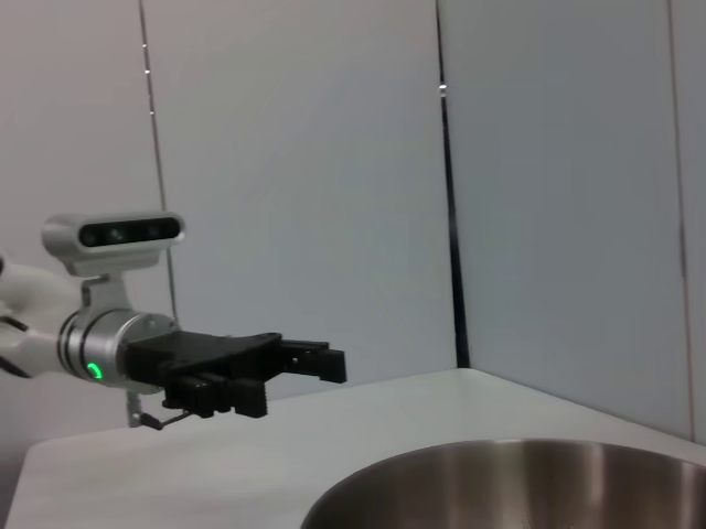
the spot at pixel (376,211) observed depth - 935 millimetres
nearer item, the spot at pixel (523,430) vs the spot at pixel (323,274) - The spot at pixel (523,430)
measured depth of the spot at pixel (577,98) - 726 millimetres
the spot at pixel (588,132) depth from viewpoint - 715 millimetres
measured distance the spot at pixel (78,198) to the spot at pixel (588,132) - 583 millimetres
